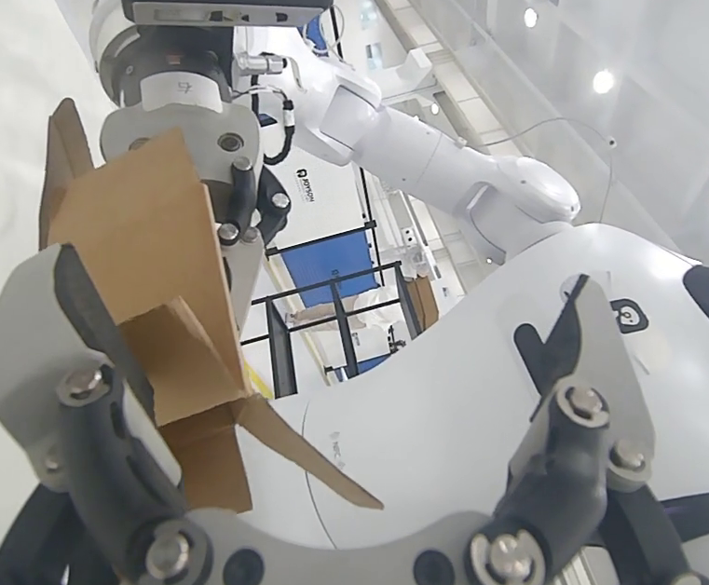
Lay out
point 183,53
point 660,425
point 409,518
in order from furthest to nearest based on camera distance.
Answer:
1. point 409,518
2. point 660,425
3. point 183,53

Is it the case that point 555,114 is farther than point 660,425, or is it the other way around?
point 555,114

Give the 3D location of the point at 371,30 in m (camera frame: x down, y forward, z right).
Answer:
(-3.643, 5.912, 0.237)

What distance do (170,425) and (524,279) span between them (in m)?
0.375

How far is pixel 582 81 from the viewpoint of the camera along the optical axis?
13.770 feet

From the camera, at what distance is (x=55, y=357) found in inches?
3.04

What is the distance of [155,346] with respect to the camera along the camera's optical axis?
135mm

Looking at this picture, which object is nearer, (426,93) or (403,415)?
(403,415)

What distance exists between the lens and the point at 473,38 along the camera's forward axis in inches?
212.57

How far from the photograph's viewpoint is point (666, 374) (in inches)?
13.48

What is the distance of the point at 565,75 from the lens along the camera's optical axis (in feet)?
14.339

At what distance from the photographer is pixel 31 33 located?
1.375 feet

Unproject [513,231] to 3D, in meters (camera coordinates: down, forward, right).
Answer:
(-0.077, 0.561, 0.201)

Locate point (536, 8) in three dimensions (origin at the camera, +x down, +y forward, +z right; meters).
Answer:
(-2.912, 4.336, 1.877)

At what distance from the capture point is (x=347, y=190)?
3891mm

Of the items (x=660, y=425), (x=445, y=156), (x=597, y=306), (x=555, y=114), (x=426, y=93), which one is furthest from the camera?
(x=426, y=93)

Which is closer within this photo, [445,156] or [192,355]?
[192,355]

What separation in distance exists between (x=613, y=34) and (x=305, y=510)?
466.2 centimetres

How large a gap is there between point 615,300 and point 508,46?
5.634 meters

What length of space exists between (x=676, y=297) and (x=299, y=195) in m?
3.639

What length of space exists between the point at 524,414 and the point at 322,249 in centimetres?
364.6

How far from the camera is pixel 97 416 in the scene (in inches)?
2.89

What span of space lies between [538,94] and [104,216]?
215.18 inches
